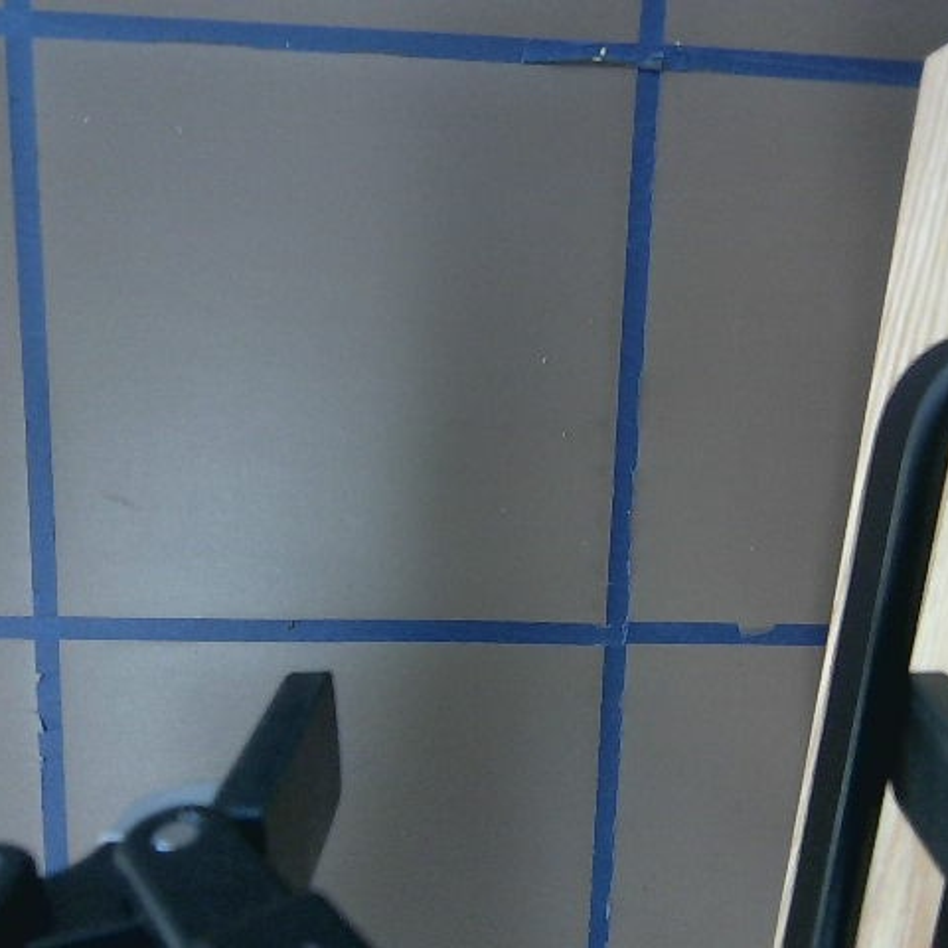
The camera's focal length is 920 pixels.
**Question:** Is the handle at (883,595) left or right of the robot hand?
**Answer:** Right, as far as I can tell.

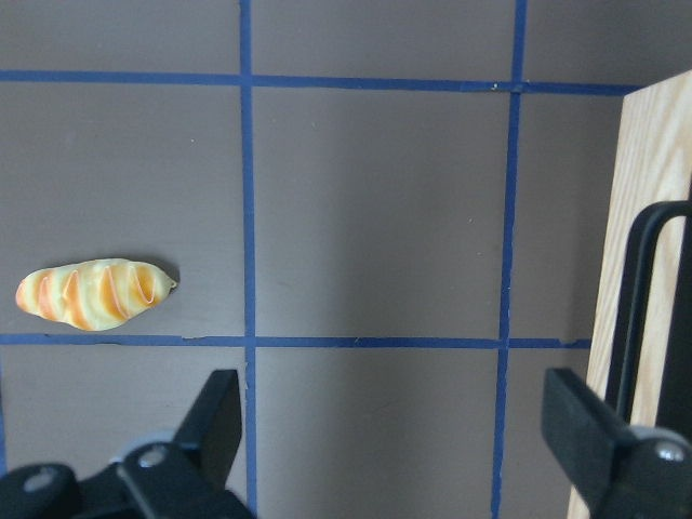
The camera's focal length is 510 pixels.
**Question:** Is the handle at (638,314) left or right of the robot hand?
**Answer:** Right, as far as I can tell.

